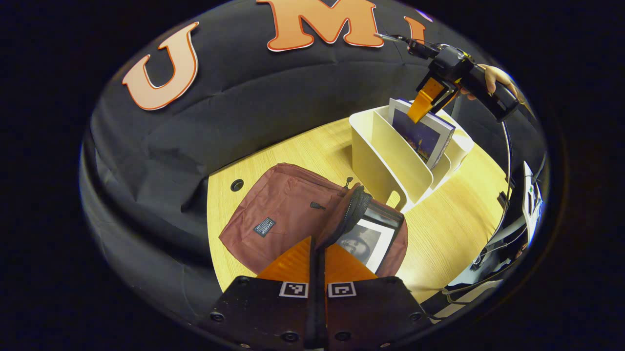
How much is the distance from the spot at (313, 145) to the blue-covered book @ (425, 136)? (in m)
0.346
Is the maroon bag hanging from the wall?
No, it's on the table.
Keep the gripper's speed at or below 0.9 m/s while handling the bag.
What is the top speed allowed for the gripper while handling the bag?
The top speed allowed is 0.9 m/s.
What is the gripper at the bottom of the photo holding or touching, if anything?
Possibly the edge of the maroon bag
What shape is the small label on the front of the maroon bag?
The label is roughly rectangular.
